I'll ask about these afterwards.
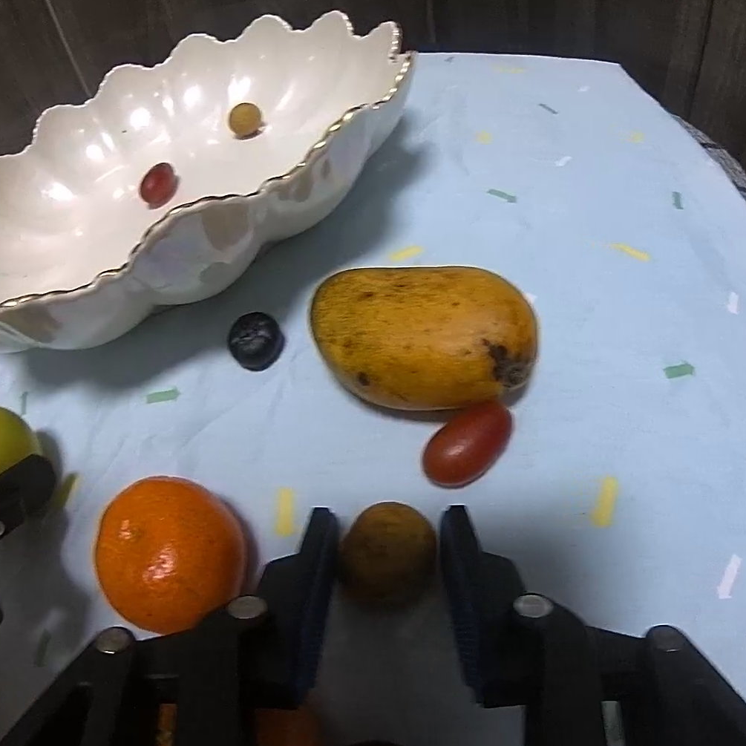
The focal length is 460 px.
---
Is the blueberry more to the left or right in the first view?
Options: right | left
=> left
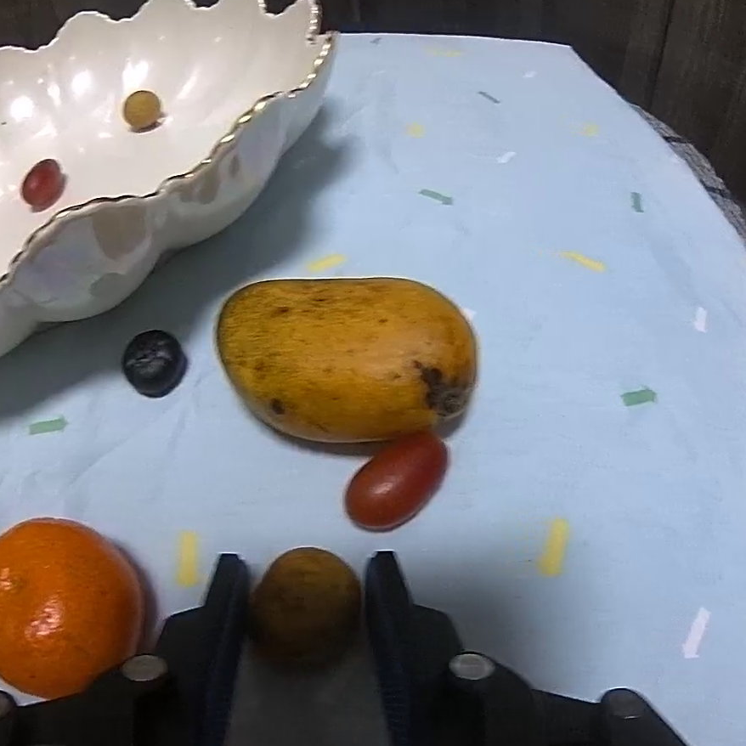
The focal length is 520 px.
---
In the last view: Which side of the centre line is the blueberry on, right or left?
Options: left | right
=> left
